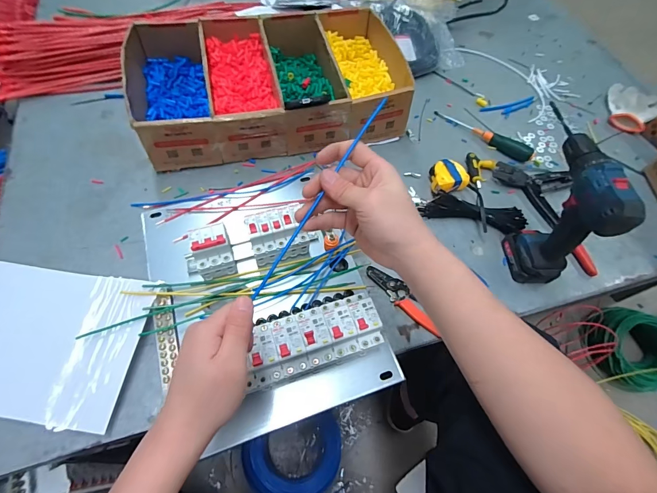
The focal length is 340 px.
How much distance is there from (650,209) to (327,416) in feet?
2.738

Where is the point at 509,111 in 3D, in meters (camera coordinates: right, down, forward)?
(0.441, -0.329, 0.839)

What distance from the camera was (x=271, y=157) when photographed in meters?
0.722

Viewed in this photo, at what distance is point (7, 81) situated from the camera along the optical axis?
74.9 centimetres

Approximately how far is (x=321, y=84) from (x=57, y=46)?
0.613 m

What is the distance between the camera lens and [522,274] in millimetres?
587

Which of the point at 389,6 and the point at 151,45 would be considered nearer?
the point at 151,45

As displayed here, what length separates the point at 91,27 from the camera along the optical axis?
0.832 meters

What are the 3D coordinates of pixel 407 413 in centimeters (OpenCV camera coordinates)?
(18.8, 39.8, 82.2)

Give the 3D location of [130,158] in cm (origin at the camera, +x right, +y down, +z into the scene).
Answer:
(-39.6, -17.5, 69.1)

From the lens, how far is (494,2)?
1096 millimetres

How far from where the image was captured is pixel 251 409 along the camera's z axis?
473mm

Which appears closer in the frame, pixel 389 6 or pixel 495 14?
pixel 389 6

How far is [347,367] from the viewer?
0.510m

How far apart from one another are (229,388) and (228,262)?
0.263 m

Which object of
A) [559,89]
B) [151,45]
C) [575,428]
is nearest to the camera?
[575,428]

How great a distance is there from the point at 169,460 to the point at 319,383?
0.258m

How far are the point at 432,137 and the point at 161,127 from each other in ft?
1.809

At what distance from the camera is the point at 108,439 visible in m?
0.449

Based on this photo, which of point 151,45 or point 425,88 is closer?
point 151,45

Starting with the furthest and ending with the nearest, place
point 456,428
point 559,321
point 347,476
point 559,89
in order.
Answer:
point 559,321
point 559,89
point 347,476
point 456,428

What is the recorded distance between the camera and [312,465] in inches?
32.08

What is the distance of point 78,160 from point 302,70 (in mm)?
514
